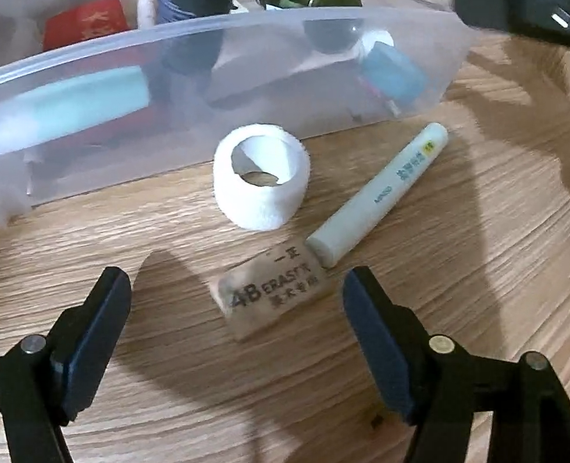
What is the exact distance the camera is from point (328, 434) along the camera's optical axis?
11.2cm

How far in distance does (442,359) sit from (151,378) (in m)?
0.093

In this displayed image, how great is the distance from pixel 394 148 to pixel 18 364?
18.6cm

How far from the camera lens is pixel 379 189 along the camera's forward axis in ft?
0.488

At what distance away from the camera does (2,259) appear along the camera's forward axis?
117mm

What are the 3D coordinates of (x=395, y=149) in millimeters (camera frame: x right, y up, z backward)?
(60, 42, -183)

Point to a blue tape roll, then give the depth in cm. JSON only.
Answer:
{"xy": [392, 78], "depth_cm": 15.6}

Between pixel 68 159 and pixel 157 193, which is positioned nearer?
pixel 68 159

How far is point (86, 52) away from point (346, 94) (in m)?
0.113

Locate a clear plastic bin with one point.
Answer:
[180, 37]

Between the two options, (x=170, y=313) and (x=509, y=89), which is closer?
(x=170, y=313)

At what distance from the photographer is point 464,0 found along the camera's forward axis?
0.086m

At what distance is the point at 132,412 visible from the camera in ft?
0.341

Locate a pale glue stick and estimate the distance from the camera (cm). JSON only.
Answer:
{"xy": [381, 194], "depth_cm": 14.8}

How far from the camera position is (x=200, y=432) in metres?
0.106

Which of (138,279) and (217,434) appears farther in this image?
(138,279)

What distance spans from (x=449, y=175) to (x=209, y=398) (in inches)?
6.27

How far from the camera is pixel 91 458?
9.2cm

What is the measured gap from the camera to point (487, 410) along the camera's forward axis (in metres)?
0.069

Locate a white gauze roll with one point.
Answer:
[262, 177]

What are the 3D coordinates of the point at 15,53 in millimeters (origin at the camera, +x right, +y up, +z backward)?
(-153, 98, -142)
